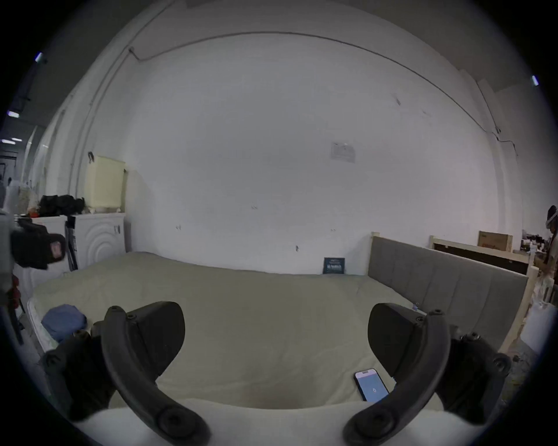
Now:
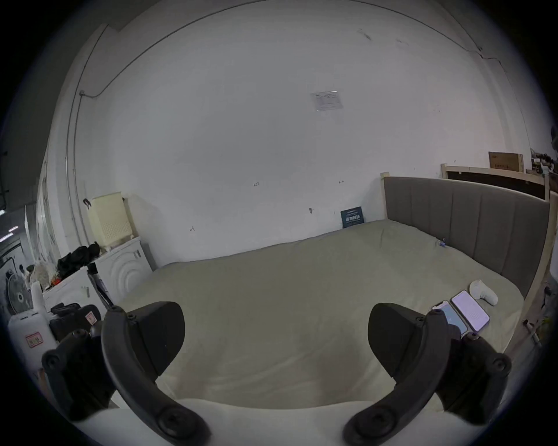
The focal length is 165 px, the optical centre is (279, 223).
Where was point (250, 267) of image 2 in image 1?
[223, 284]
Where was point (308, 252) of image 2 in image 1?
[284, 287]
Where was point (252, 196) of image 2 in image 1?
[247, 218]
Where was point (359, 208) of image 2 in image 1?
[342, 259]
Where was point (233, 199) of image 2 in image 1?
[228, 214]
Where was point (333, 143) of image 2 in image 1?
[337, 192]
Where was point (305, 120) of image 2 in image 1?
[318, 164]
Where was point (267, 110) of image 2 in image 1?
[288, 143]
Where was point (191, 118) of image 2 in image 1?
[218, 124]
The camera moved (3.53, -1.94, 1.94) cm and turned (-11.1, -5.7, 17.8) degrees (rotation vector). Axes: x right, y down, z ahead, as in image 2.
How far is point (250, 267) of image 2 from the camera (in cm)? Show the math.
Same point in image 1: (223, 284)
Lens distortion: small
Without the rotation = (223, 284) rotated by (11.1, 5.7, -17.8) degrees = (258, 260)
Disparity in x = 258 - 250 = 8 px, too small to triangulate
Depth ~ 93.2 cm
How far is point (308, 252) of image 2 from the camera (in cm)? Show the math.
Same point in image 1: (284, 287)
Lens distortion: small
Without the rotation = (284, 287) rotated by (11.1, 5.7, -17.8) degrees = (313, 247)
Disparity in x = 313 - 308 = 5 px, too small to triangulate
Depth ~ 94.1 cm
